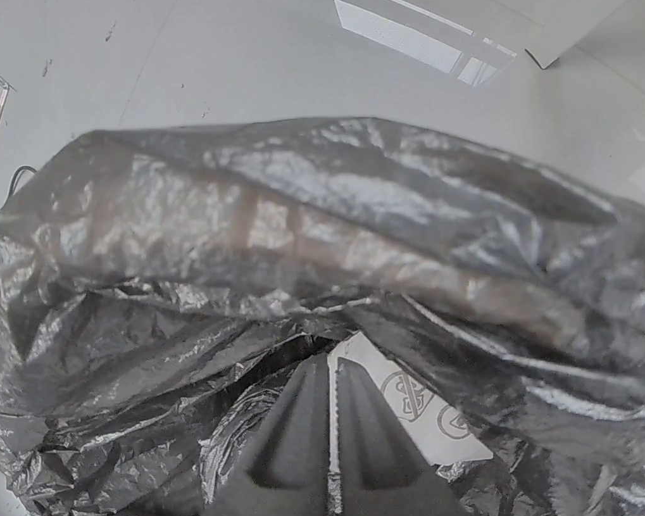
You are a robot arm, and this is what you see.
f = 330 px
How far does the spot at pixel (523, 142) lie from the point of view of this shot?
A. 44.4 in B. 16.1 in C. 9.7 in D. 26.7 in
C. 9.7 in
Depth estimate for the spot at pixel (150, 368), please.
A. 5.5 in B. 1.9 in C. 3.2 in D. 9.5 in
C. 3.2 in
Which lies at a shorter distance from the camera: the spot at pixel (62, 52) or the spot at pixel (308, 50)?
A. the spot at pixel (308, 50) B. the spot at pixel (62, 52)
A. the spot at pixel (308, 50)
How far from the camera would you say the spot at pixel (378, 24) is?
A. 9.6 in B. 5.0 in
A. 9.6 in
depth from camera for the spot at pixel (464, 20)
A. 27.0 in B. 9.0 in C. 5.2 in D. 15.6 in
B. 9.0 in
How far from the spot at pixel (464, 20) is the spot at pixel (523, 142)?
A. 9.4 in B. 4.8 in
B. 4.8 in
Let me know whether the spot at pixel (258, 42) is farther from the camera than 20 in.
A. No B. Yes
A. No
